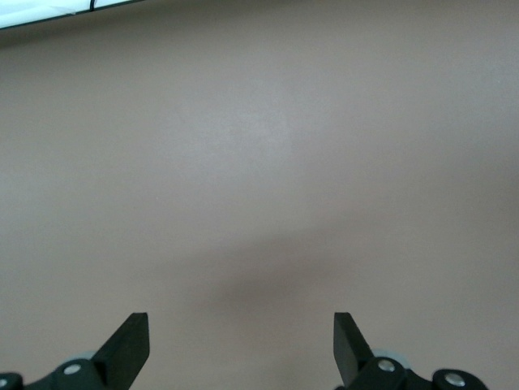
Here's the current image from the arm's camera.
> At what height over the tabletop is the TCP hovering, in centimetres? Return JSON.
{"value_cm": 43.8}
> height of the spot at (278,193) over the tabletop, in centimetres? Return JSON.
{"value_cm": 0.0}
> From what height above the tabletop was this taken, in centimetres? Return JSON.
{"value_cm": 59.7}
